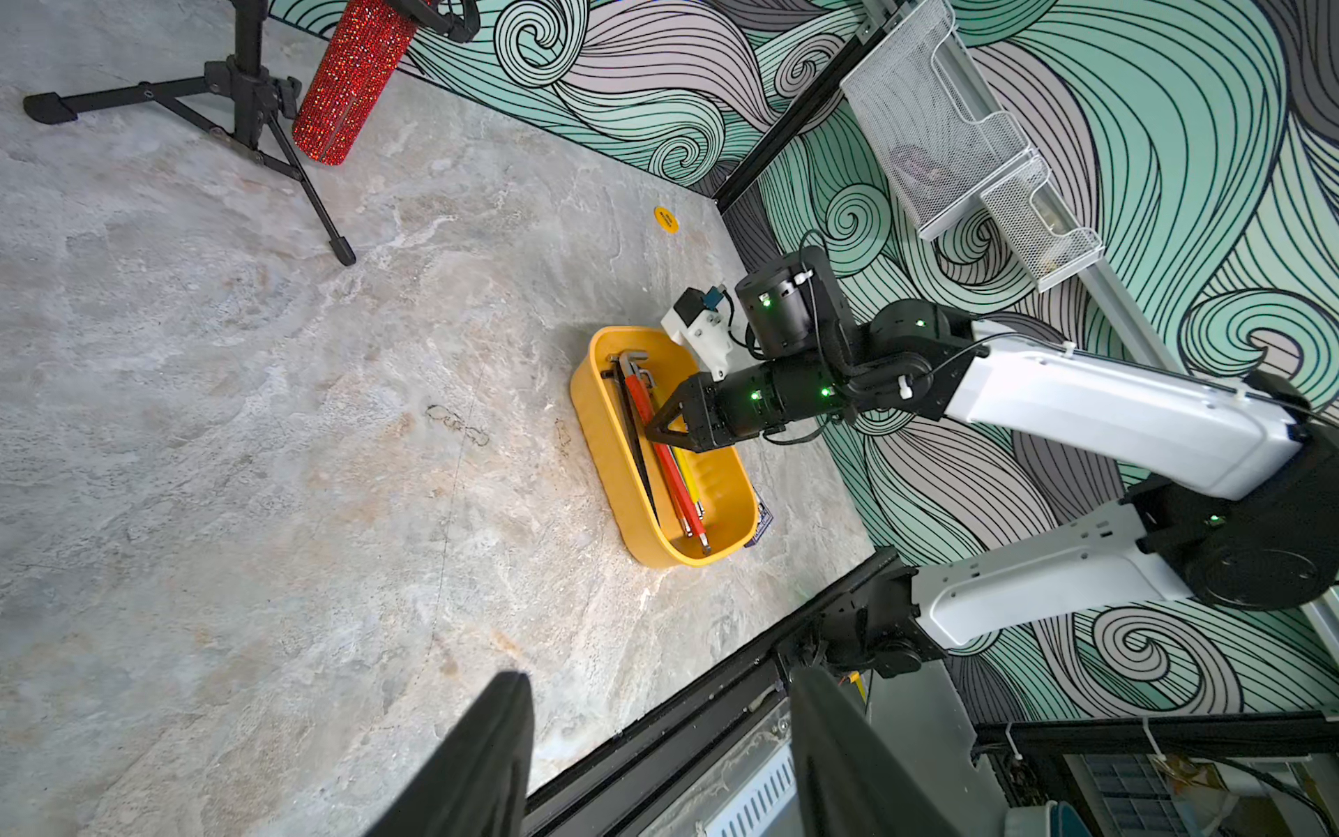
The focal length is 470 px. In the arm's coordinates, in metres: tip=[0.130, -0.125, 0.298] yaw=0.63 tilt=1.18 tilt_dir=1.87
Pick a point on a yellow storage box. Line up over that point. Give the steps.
Yellow storage box: pixel (608, 464)
Going straight down, the gripper lands at: (371, 741)
Gap right in the picture ≈ 0.140 m
Gap up in the picture ≈ 0.221 m
Picture right, in the arm's axes = (cos(yaw), sin(yaw)) = (cos(0.63), sin(0.63)) = (0.808, 0.589)
Picture up, in the arm's axes = (-sin(yaw), cos(yaw)) = (-0.589, 0.808)
Move = gap right · picture right + gap up · picture up = 0.140 · (0.808, 0.589) + 0.221 · (-0.589, 0.808) = (-0.017, 0.261) m
Goal = tip + move = (0.130, -0.125) + (-0.017, 0.261) = (0.113, 0.136) m
Distance to move = √((-0.017)² + 0.261²) = 0.262 m
Lined up already (within 0.02 m)? 0.262 ≥ 0.02, so no
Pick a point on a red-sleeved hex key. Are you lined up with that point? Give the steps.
Red-sleeved hex key: pixel (671, 464)
Going straight down, the gripper lands at: (371, 741)
Gap right in the picture ≈ 0.227 m
Gap up in the picture ≈ 0.253 m
Picture right, in the arm's axes = (cos(yaw), sin(yaw)) = (cos(0.63), sin(0.63)) = (0.808, 0.589)
Picture up, in the arm's axes = (-sin(yaw), cos(yaw)) = (-0.589, 0.808)
Move = gap right · picture right + gap up · picture up = 0.227 · (0.808, 0.589) + 0.253 · (-0.589, 0.808) = (0.034, 0.338) m
Goal = tip + move = (0.130, -0.125) + (0.034, 0.338) = (0.164, 0.213) m
Distance to move = √(0.034² + 0.338²) = 0.340 m
Lined up (within 0.02 m)? 0.340 ≥ 0.02, so no
